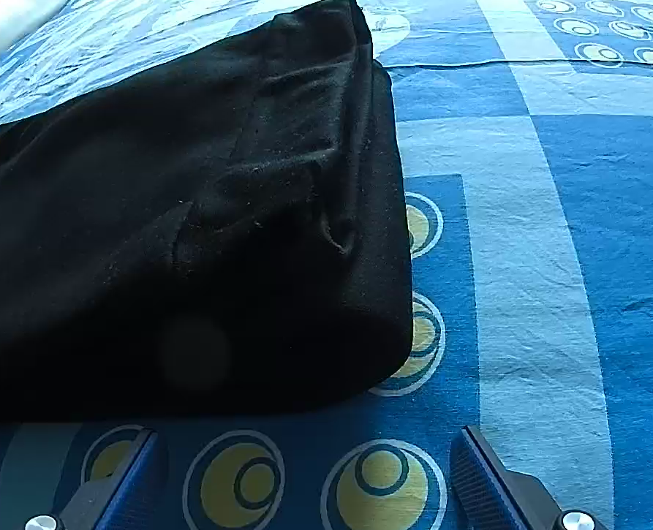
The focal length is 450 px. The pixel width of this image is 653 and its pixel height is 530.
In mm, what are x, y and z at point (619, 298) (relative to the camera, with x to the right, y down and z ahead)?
(103, 9, 132)

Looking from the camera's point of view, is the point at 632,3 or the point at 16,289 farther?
the point at 632,3

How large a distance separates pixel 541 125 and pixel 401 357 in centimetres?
15.1

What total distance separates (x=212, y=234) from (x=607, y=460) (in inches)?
5.05

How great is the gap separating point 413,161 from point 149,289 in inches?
5.20

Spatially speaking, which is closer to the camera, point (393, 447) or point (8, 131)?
point (393, 447)

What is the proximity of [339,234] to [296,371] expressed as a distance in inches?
1.55

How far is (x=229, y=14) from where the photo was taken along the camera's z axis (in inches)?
17.17

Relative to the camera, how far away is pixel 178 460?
13.3cm

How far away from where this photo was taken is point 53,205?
6.83 inches

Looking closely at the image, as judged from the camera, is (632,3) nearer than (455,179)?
No

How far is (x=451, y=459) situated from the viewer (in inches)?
4.42

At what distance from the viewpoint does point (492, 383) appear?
0.13 metres

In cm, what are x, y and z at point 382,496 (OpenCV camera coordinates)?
(1.6, 6.5, 11.3)

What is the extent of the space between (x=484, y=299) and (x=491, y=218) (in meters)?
0.04

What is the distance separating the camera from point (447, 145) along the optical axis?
0.20 metres

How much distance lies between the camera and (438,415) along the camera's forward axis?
12.5 cm

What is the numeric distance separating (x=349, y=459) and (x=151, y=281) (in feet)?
0.25

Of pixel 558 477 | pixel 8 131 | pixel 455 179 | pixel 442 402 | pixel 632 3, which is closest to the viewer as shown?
pixel 558 477

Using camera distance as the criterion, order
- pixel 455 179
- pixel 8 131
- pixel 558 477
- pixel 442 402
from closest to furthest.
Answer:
pixel 558 477 < pixel 442 402 < pixel 455 179 < pixel 8 131

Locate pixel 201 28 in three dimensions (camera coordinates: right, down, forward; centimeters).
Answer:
(-13.2, -26.2, 42.7)

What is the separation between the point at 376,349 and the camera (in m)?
0.12

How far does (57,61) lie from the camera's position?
0.61 m
